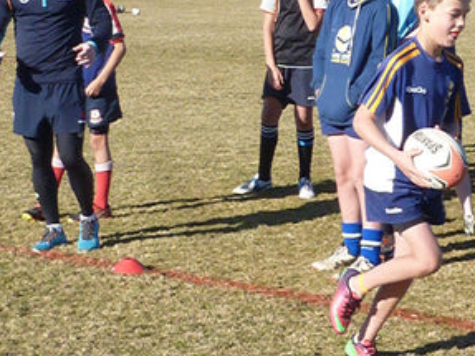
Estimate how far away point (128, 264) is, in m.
6.42
